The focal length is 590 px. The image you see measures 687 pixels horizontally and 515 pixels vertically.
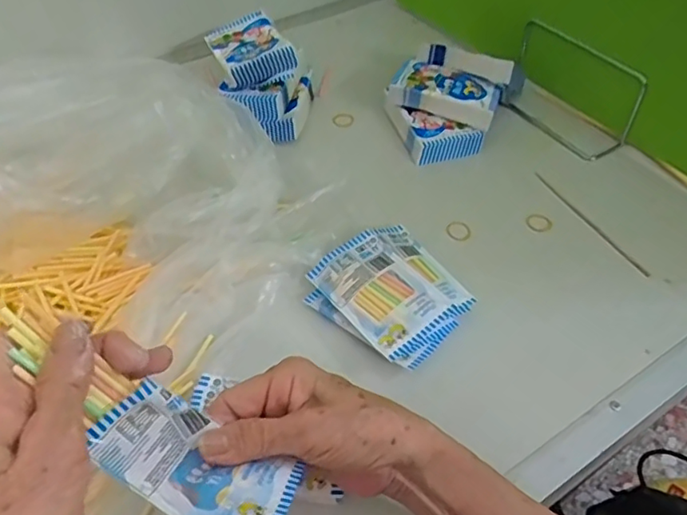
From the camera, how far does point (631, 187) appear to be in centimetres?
55.8

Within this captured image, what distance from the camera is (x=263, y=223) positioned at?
48.7 cm

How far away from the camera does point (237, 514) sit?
0.903 ft

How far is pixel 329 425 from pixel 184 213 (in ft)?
0.736

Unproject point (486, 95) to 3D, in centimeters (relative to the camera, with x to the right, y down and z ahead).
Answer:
(14.1, -16.0, 58.3)

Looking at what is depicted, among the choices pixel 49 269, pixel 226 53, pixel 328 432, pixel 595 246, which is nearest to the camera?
pixel 328 432

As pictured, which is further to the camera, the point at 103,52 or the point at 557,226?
the point at 103,52

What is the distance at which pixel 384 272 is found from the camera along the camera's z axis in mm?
454

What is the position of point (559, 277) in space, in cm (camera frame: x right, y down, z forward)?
(18.4, 1.7, 50.2)

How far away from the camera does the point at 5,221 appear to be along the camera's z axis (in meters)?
0.439

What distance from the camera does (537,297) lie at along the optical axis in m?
0.506

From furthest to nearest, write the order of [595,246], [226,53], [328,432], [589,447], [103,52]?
[103,52], [226,53], [595,246], [589,447], [328,432]

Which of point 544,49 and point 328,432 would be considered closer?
point 328,432

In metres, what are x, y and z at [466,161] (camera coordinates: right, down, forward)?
(0.118, -0.093, 0.565)

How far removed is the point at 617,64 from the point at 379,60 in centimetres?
26.3

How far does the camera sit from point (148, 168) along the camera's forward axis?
1.506 ft

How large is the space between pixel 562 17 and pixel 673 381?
37.9cm

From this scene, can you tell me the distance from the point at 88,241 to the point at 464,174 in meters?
0.336

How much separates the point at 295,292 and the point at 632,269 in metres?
0.276

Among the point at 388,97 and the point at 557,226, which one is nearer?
the point at 557,226

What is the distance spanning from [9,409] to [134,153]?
247mm

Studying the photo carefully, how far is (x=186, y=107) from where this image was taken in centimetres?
45.6

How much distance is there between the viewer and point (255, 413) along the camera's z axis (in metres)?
0.323
